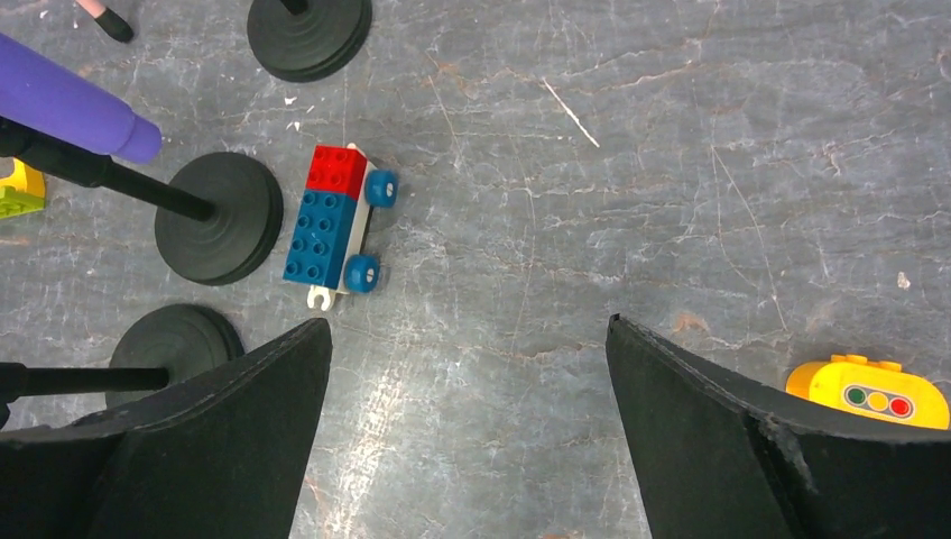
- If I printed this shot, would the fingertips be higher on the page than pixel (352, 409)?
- Yes.
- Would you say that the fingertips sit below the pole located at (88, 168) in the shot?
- Yes.
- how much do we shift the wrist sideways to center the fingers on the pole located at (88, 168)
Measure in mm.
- Around 219 mm to the left.
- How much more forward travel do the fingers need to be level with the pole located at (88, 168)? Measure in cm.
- 13.7 cm along the approach axis.
